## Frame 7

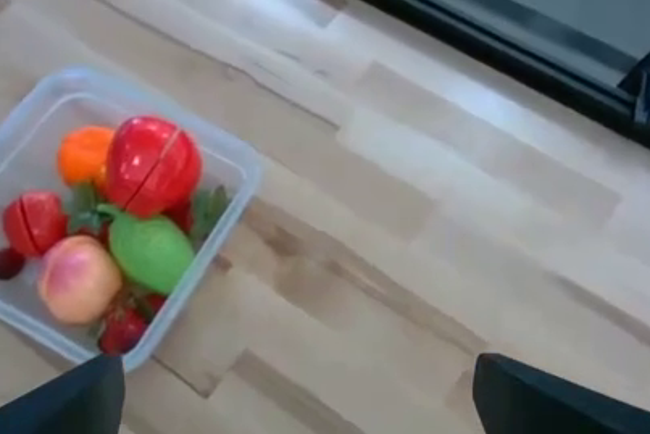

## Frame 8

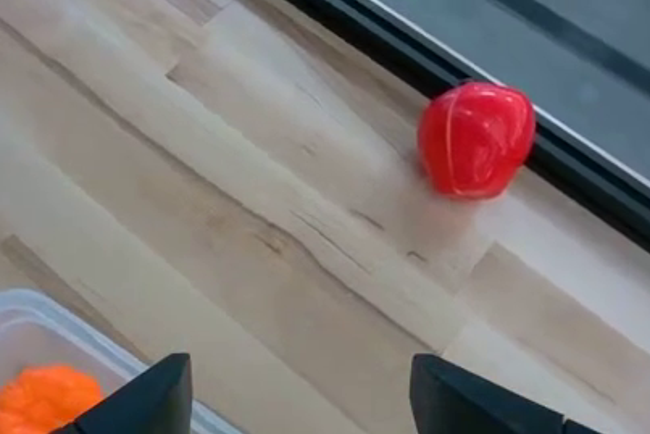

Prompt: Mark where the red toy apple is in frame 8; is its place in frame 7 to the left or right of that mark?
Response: left

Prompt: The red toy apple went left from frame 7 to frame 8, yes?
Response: no

